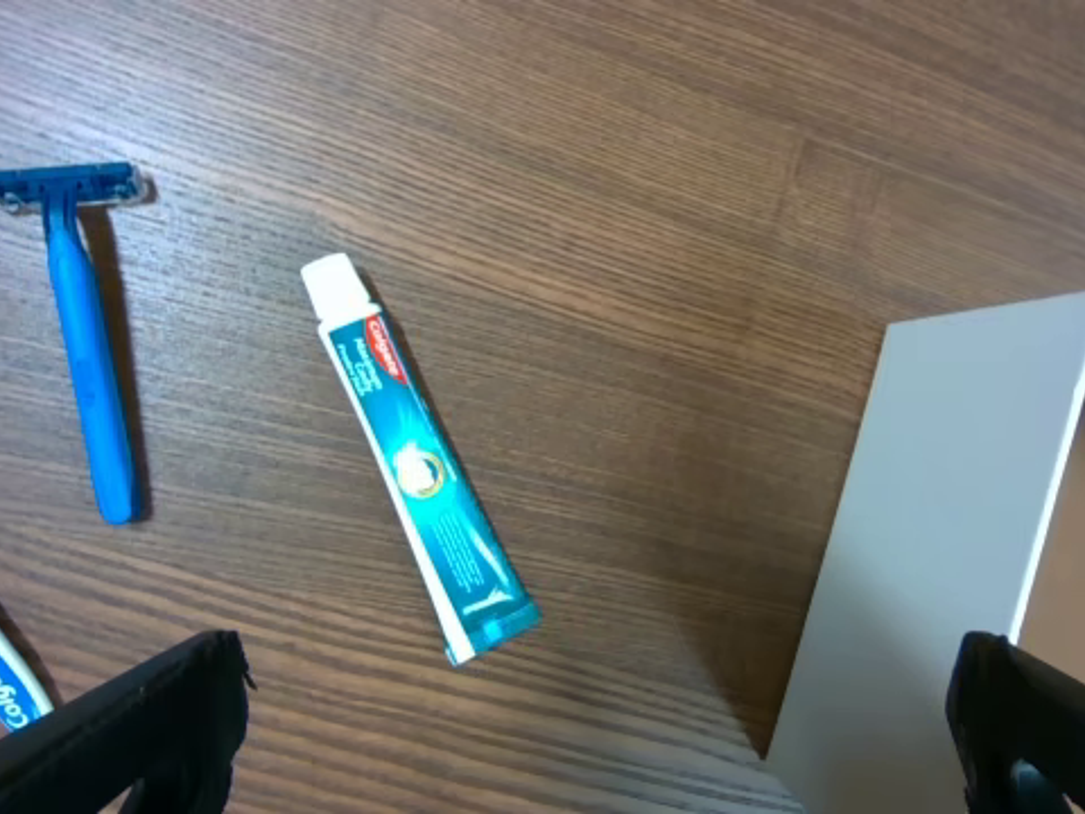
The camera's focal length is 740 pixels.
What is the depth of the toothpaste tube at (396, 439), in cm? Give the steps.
Actual span ≈ 14.3 cm
Opposite edges: (310, 266), (498, 642)
Span in pixels = √((498 - 310)² + (642 - 266)²) = 420 px
Depth = focal length × actual span / span in pixels = 740 × 14.3 / 420 = 25.2 cm
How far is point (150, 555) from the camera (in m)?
0.240
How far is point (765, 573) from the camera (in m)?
0.288
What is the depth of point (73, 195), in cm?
22.3
